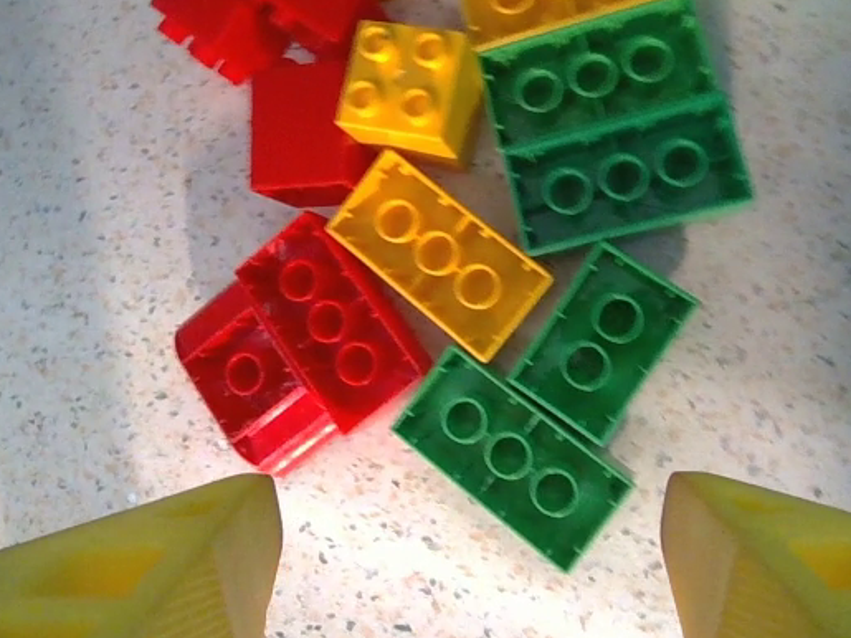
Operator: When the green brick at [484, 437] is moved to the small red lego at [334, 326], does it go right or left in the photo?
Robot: left
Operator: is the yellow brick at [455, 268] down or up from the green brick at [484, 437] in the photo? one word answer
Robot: up
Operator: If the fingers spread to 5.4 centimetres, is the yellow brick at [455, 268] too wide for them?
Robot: no
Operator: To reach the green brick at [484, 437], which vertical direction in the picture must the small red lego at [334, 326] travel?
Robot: down
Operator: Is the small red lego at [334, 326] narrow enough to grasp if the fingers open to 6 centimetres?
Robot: yes
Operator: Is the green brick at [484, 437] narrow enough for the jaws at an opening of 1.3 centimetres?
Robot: no
